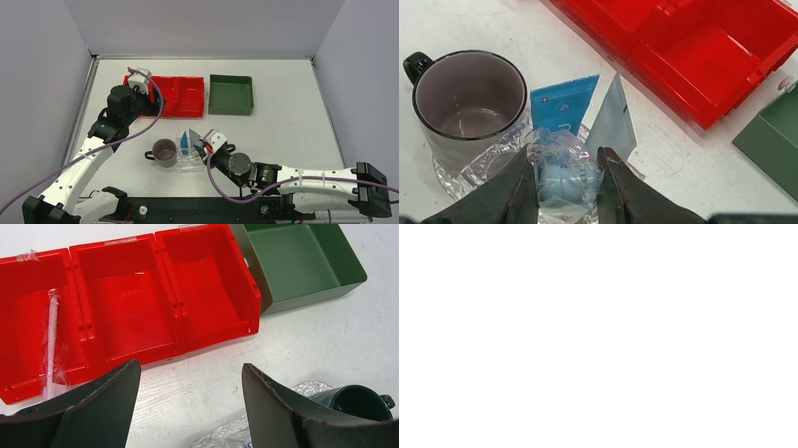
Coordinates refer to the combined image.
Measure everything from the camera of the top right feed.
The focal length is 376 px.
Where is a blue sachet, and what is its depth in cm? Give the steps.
Position in the image: (561, 103)
Edges: (531, 109), (589, 103)
Size in pixels = sqrt((589 - 531)^2 + (109 - 103)^2) = 58 px
Actual size: about 4.0 cm
Distance = focal length * actual size / size in pixels = 376 * 4.0 / 58 = 25.9 cm
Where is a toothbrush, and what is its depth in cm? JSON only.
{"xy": [564, 184], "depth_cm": 12.5}
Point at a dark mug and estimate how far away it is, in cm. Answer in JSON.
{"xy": [469, 98], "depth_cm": 36.3}
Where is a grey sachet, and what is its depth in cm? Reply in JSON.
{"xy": [612, 122], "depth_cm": 22.1}
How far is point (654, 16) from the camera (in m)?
0.403
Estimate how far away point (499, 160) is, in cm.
27.8
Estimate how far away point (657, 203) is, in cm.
8.8
